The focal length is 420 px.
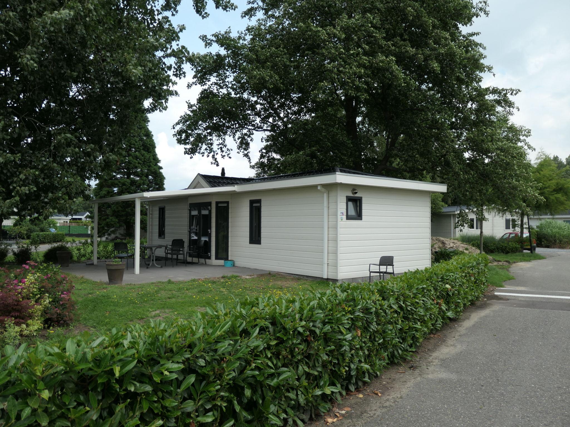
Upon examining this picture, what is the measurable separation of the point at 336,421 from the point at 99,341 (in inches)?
83.9

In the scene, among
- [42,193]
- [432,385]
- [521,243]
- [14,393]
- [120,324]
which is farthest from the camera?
[521,243]

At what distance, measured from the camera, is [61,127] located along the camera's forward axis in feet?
35.6

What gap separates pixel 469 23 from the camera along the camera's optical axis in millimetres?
16906

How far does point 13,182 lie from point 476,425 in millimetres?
10451

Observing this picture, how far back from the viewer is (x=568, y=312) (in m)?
8.09

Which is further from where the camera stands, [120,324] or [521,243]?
[521,243]

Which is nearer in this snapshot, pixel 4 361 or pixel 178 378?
pixel 4 361

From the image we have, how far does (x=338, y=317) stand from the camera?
4.07m

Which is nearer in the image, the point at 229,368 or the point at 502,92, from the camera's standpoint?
the point at 229,368

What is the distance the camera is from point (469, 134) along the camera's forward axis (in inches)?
591

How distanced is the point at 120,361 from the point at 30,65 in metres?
8.56

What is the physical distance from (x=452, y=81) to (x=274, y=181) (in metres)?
8.25

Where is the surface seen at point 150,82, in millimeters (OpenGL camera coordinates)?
(-3533, 3431, -11078)

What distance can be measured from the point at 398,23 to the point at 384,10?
75cm

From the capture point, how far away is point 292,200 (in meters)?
11.9

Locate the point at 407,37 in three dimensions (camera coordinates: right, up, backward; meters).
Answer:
(4.53, 6.52, -15.58)

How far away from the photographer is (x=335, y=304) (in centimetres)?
421

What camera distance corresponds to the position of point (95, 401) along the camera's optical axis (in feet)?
7.35

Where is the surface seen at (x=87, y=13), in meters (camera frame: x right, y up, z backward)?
(-4.47, 4.53, -9.55)

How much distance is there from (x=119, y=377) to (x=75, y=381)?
241 millimetres

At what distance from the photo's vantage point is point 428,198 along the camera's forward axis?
13344 millimetres

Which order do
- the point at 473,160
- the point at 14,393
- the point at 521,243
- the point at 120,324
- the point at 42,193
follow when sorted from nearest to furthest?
1. the point at 14,393
2. the point at 120,324
3. the point at 42,193
4. the point at 473,160
5. the point at 521,243
